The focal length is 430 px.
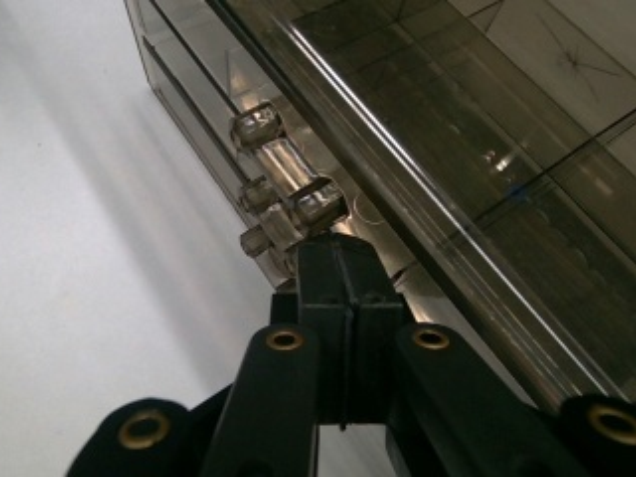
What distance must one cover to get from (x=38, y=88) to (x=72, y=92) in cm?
1.6

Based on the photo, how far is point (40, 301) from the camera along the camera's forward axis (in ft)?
0.540

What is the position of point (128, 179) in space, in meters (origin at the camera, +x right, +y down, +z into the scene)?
(-0.086, -0.026, 0.190)

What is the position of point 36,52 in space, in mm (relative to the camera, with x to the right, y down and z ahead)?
(-142, -94, 209)

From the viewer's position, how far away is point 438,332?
7.4cm

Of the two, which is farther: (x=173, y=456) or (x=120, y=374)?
(x=120, y=374)

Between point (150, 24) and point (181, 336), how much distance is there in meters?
0.121

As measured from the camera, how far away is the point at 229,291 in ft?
0.581

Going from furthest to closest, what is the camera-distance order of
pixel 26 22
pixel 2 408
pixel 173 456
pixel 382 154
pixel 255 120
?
pixel 26 22 > pixel 2 408 > pixel 255 120 > pixel 382 154 > pixel 173 456

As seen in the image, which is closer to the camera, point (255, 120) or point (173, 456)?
point (173, 456)

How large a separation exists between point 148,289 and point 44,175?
73mm

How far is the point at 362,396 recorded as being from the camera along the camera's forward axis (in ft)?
0.268

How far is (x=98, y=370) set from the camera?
158 millimetres

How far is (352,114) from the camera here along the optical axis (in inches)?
2.93

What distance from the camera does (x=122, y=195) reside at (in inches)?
7.34

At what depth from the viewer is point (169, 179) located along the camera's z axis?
0.632ft

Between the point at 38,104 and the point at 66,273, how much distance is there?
0.089m

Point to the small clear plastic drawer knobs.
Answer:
(318, 205)
